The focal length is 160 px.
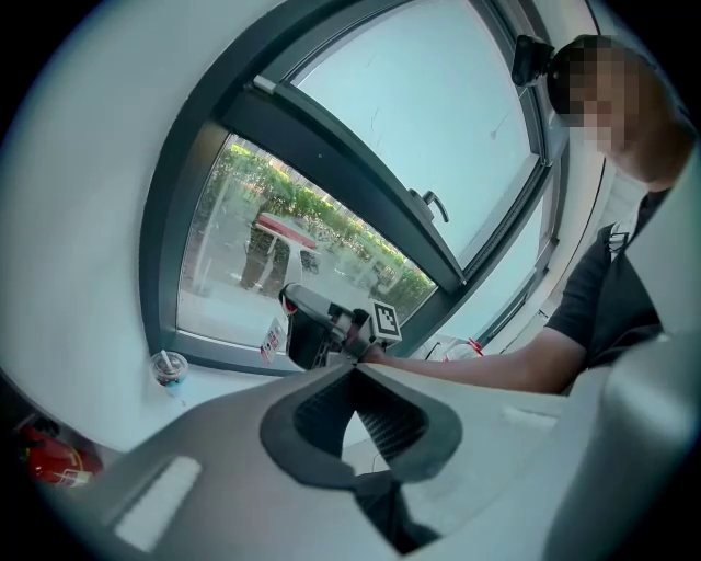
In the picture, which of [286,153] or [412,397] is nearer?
[412,397]

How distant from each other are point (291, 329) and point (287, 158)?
277 millimetres

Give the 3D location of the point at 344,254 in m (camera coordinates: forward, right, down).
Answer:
(0.495, -0.021, -0.075)

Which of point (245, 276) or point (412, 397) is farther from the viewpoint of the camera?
point (245, 276)

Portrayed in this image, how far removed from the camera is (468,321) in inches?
48.21

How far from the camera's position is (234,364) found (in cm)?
45.2

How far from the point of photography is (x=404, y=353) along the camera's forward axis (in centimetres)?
75.3

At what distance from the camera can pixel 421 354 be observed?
0.772m

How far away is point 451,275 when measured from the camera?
58.6cm

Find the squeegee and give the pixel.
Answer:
(284, 229)

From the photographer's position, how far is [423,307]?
2.473 feet

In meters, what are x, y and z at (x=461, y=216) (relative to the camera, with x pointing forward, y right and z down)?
(0.515, 0.400, -0.229)

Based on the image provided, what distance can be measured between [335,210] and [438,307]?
24.11 inches

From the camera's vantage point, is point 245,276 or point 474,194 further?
point 474,194

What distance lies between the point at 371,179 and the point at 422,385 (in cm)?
32.9

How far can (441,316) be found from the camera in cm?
68.1

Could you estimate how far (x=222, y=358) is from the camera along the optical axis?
436 millimetres

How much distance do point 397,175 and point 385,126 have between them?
0.117m
